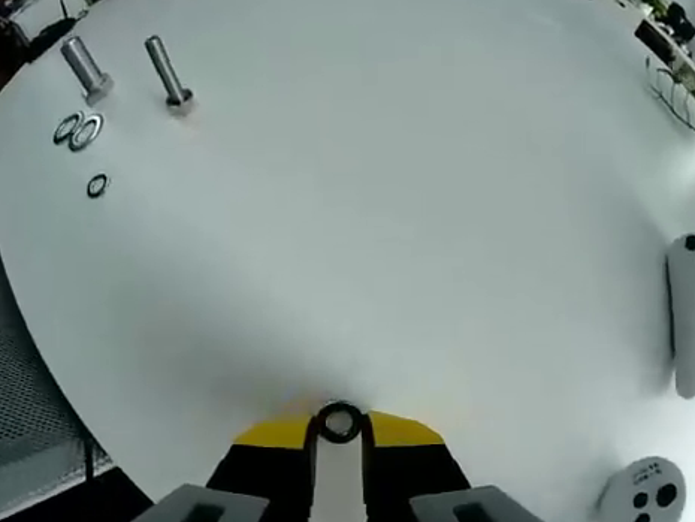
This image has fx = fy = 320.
Find how much deeper the surface at <387, 84> is than the surface at <199, 162> in this image. Answer: The gap is 2.8 cm.
Find how much deeper the surface at <443, 250> is than the small dark washer near <340, 422> in this image. Answer: The gap is 3.0 cm.
Find how much deeper the surface at <142, 83> is than the thin stud near <168, 74> in this image. Answer: The gap is 4.1 cm.
Find how much deeper the surface at <175, 162> is than the surface at <244, 364> in this image. Answer: The gap is 3.2 cm.
Between the thin stud near <168, 74> and the small dark washer near <340, 422>, what's the distance? Answer: Approximately 21.2 cm.
How far is the surface at <425, 225> from me, looking through this camera? Answer: The depth is 15.4 cm.
